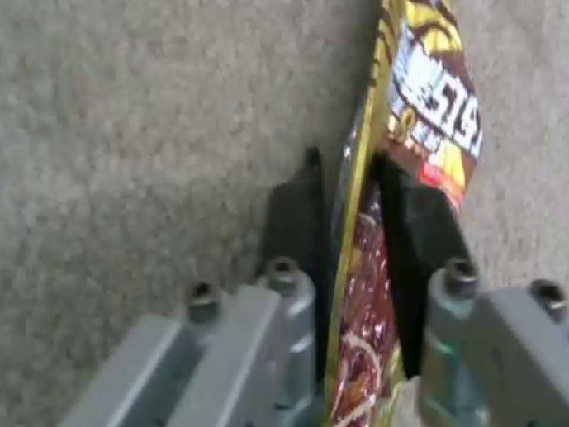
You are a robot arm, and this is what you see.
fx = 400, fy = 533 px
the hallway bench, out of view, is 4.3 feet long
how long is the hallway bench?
4.3 feet

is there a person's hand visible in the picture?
no, there's no hand in view.

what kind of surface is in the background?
a speckled grayish-beige surface

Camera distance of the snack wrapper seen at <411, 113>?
Somewhere near 129 mm.

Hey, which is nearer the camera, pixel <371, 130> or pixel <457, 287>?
Pixel <457, 287>, it seems.

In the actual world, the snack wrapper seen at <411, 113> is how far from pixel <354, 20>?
About 34 mm.

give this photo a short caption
gripper closing on a shiny, colorful wrapper

